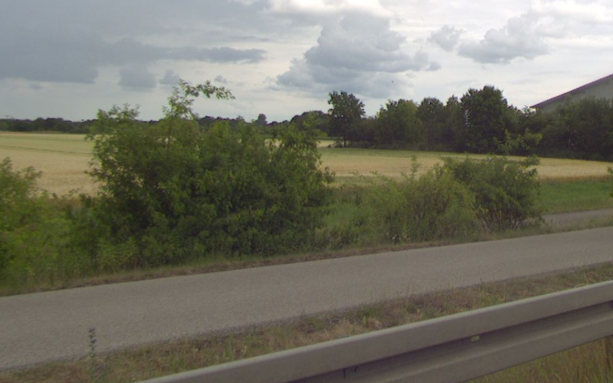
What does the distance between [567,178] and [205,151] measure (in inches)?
1094

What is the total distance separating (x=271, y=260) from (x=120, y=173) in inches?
103

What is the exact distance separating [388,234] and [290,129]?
9.80 ft

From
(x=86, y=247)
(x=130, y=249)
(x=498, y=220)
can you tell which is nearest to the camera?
(x=130, y=249)

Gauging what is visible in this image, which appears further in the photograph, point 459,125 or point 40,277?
point 459,125

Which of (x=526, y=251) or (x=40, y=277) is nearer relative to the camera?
(x=40, y=277)

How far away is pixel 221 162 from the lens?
9701mm

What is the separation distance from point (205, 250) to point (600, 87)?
242ft

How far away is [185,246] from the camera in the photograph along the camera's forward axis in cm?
923

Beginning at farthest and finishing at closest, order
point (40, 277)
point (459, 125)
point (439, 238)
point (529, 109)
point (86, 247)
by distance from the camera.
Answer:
point (459, 125) → point (529, 109) → point (439, 238) → point (86, 247) → point (40, 277)

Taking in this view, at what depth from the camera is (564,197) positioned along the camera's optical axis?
78.8ft

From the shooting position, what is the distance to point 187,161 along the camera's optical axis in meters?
9.61

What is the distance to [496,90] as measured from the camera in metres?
70.5

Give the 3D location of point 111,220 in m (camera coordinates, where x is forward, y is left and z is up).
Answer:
(9.82, 2.73, -0.38)

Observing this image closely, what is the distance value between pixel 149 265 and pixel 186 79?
2.47 metres

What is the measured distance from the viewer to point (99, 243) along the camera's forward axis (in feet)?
30.6

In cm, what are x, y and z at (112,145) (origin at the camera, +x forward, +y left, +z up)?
(961, 267, 63)

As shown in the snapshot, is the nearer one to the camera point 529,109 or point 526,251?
point 526,251

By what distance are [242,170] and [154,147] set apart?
1.30m

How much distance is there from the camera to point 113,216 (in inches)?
402

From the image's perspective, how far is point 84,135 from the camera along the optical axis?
33.0 feet

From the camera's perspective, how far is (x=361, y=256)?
9.25 meters

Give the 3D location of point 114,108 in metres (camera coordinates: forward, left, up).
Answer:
(10.17, 2.82, 1.20)
